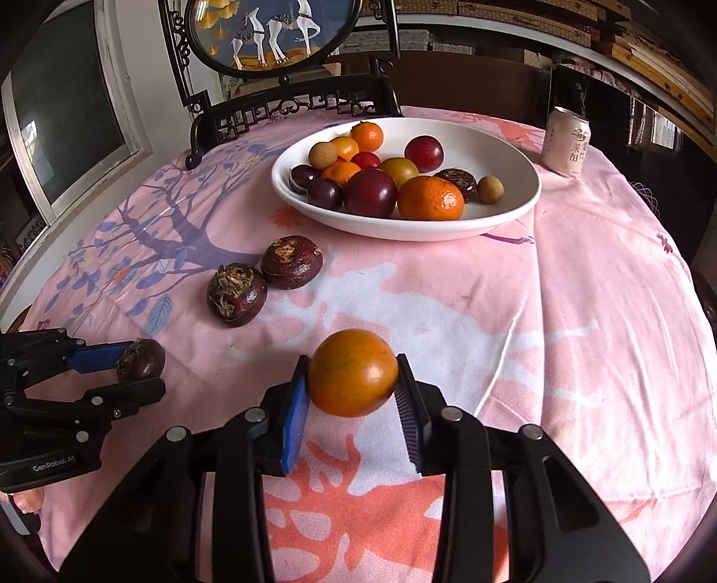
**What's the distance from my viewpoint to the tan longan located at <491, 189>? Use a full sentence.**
The camera is 19.8 centimetres from the tan longan located at <491, 189>.

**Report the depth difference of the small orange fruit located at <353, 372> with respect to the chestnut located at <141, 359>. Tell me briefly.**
Looks like -2.7 centimetres.

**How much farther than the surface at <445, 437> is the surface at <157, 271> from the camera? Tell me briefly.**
It's 14.0 centimetres deeper.

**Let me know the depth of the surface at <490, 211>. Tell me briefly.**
20.2 centimetres or so.

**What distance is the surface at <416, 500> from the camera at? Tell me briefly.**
Roughly 9.2 centimetres.

